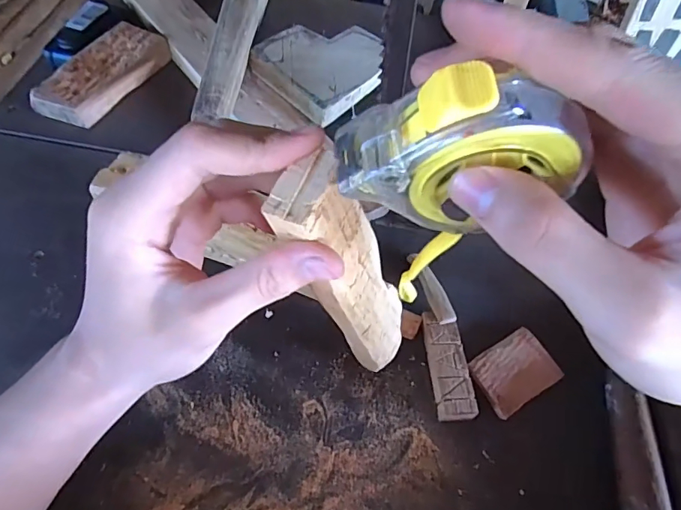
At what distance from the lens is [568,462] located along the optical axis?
0.305 metres

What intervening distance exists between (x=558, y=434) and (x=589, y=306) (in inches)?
9.20

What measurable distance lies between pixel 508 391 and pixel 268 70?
1.140ft

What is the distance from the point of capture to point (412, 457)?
0.989ft

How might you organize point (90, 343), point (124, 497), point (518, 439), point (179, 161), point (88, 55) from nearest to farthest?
point (179, 161)
point (90, 343)
point (124, 497)
point (518, 439)
point (88, 55)

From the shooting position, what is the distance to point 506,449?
307 mm

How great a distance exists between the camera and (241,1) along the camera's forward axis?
1.506 feet

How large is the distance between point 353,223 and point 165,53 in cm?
39.8

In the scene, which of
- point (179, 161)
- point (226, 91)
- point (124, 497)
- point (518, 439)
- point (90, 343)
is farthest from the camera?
point (226, 91)

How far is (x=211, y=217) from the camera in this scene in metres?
0.221

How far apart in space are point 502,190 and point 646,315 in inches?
1.91

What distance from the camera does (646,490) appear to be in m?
0.276

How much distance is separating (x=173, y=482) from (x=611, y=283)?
274 mm

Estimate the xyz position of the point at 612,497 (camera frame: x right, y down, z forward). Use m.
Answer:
(0.174, 0.155, 0.292)

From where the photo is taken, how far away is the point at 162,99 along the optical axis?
507mm

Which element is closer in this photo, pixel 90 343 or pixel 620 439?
pixel 90 343

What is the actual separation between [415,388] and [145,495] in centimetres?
18.6

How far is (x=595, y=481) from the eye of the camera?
0.300 meters

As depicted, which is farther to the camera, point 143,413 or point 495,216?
point 143,413

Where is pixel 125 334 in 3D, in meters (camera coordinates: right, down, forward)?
(-0.085, 0.032, 0.182)

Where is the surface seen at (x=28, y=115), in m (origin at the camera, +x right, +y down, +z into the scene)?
(-0.304, -0.136, 0.446)

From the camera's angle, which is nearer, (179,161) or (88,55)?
(179,161)

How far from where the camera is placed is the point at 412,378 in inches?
13.01
